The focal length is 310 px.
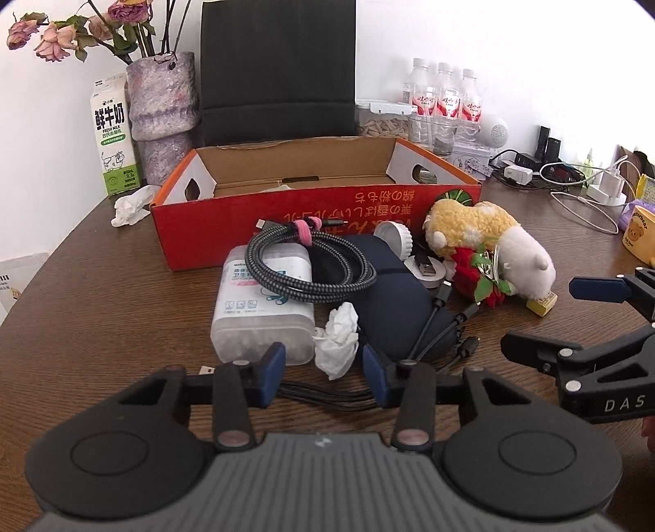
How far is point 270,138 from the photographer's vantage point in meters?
0.47

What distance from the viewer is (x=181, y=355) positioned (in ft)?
0.64

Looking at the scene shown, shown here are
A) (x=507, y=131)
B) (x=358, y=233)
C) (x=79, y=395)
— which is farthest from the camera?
(x=507, y=131)

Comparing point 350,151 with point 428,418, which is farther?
point 350,151

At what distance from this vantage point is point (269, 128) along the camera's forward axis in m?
0.46

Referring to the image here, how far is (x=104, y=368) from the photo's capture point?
17.9 cm

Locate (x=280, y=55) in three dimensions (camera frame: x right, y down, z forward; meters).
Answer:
(-0.070, -0.351, 0.394)

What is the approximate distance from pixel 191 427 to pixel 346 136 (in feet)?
1.46

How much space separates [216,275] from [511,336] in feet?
0.80

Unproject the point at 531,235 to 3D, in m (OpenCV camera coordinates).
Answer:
(0.291, -0.054, 0.354)

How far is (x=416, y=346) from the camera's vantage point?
17.1cm

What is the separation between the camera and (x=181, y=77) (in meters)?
0.39

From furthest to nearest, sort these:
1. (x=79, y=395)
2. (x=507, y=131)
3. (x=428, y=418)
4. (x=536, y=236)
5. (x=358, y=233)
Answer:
(x=507, y=131)
(x=536, y=236)
(x=358, y=233)
(x=79, y=395)
(x=428, y=418)

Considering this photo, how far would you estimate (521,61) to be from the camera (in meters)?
0.50

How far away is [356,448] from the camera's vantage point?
54 mm

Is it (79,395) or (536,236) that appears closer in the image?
(79,395)

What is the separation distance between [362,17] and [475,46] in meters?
0.27

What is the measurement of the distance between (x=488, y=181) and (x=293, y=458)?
626 millimetres

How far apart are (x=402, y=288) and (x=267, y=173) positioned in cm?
33.3

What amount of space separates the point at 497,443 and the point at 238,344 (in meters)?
0.15

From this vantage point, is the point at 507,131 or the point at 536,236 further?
the point at 507,131

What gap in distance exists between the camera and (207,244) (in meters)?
0.26

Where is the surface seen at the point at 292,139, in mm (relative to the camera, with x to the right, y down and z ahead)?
(-53, -227, 480)
